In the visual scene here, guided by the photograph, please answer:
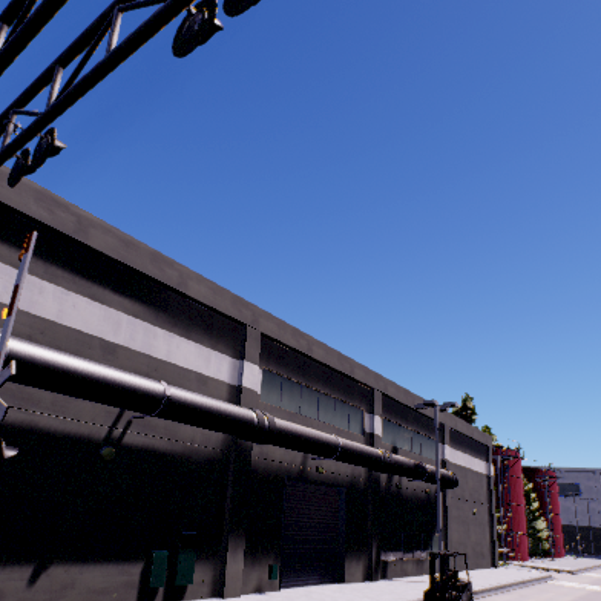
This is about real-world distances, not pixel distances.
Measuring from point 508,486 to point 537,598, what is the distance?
32.2 meters

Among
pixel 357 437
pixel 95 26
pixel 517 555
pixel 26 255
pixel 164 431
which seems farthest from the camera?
pixel 517 555

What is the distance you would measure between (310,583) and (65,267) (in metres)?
16.5

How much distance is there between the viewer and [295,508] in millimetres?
20454

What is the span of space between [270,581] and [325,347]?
10.8 meters

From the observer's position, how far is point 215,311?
18276mm

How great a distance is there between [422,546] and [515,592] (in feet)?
17.4

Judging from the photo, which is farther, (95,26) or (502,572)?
(502,572)

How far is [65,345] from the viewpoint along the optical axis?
12.9 meters

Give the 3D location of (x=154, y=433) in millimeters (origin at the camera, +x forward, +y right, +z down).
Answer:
(14771, -4686, 4269)

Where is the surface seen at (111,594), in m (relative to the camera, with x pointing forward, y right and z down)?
(12.31, -5.29, 8.24)

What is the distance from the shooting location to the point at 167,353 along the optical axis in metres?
16.0

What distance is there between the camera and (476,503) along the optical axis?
39384 mm

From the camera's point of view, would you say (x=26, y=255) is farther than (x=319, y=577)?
No

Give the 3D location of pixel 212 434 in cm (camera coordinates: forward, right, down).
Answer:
(1688, -320, 488)

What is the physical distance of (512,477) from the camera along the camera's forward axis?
2259 inches

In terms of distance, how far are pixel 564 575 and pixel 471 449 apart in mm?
14657

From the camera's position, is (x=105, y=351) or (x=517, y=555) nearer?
(x=105, y=351)

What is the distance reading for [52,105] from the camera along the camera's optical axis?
631 cm

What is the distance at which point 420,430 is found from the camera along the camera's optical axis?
32.8 metres

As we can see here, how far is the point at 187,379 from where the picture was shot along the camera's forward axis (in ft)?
54.0

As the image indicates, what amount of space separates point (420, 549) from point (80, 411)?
24.9 m

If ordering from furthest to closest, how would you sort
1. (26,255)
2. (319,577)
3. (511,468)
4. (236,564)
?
(511,468)
(319,577)
(236,564)
(26,255)
